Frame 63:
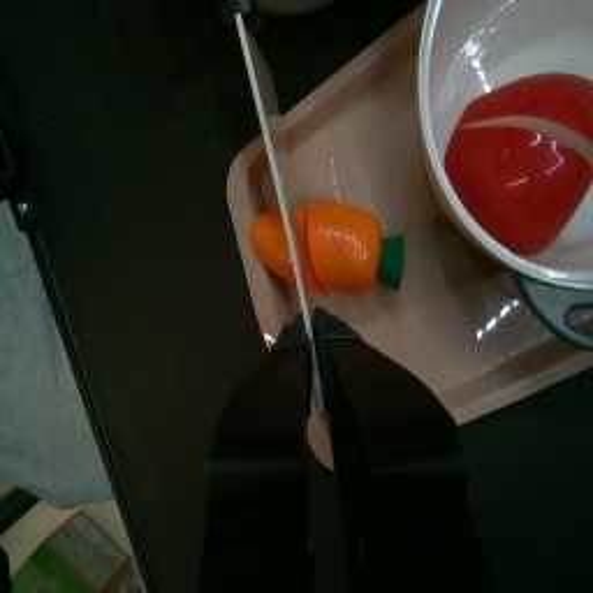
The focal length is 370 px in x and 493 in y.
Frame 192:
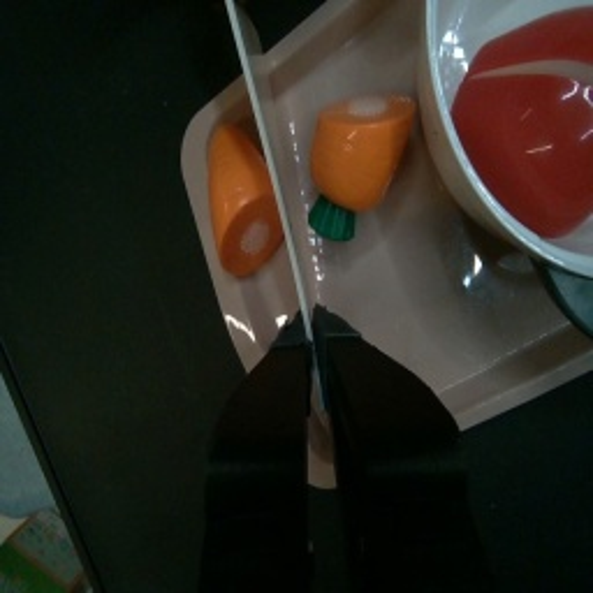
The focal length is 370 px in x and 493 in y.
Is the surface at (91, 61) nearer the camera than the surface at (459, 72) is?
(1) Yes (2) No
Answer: (2) No
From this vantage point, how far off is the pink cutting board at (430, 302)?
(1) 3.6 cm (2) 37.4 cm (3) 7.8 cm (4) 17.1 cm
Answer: (4) 17.1 cm
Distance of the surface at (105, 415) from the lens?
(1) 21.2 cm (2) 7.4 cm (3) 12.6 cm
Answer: (1) 21.2 cm
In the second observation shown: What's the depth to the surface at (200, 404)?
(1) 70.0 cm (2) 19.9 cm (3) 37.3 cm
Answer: (2) 19.9 cm
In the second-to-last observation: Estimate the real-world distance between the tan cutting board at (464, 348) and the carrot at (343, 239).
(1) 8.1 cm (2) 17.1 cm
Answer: (1) 8.1 cm
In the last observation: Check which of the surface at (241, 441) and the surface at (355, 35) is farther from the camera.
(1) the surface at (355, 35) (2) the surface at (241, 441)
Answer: (1) the surface at (355, 35)
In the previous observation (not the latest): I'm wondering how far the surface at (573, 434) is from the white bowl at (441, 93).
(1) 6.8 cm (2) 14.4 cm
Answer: (2) 14.4 cm
